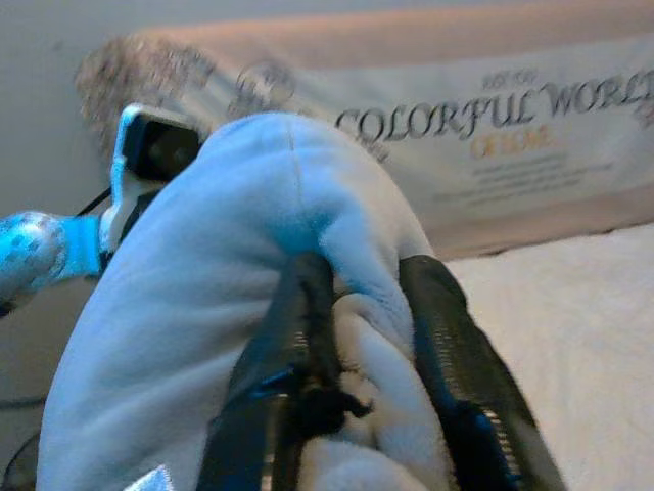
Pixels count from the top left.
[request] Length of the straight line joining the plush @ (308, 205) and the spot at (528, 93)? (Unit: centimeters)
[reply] I'd say 88.7 cm.
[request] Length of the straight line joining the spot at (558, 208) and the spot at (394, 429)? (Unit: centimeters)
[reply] I'd say 94.9 cm.
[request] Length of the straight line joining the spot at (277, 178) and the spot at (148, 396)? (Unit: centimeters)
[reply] I'd say 5.9 cm.
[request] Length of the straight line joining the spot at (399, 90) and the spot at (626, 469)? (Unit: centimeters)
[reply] I'd say 65.7 cm.
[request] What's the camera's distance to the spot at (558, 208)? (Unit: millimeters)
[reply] That's 874 mm.
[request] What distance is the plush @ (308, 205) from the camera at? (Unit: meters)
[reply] Looks like 0.100 m.
